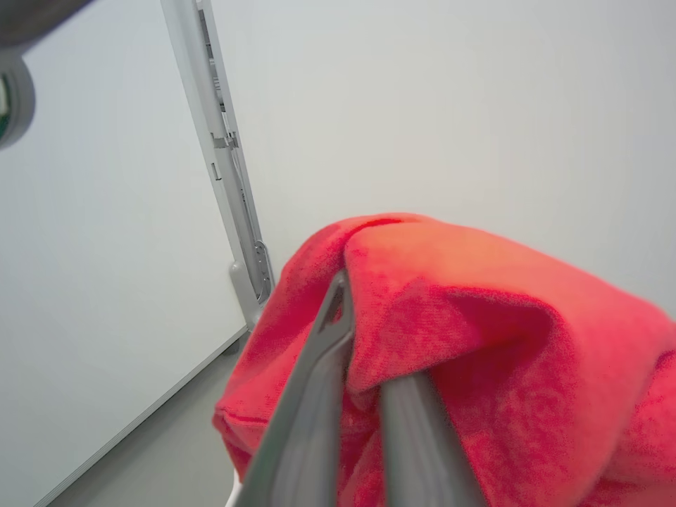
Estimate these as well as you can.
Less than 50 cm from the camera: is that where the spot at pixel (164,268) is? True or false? false
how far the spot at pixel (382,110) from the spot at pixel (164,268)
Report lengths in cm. Close to 47.3 cm.
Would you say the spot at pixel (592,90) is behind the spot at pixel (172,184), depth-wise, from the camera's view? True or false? false
